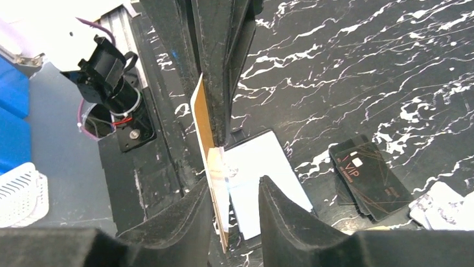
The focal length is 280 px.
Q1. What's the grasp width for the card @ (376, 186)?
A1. 57 mm.

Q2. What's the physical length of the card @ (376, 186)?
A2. 95 mm.

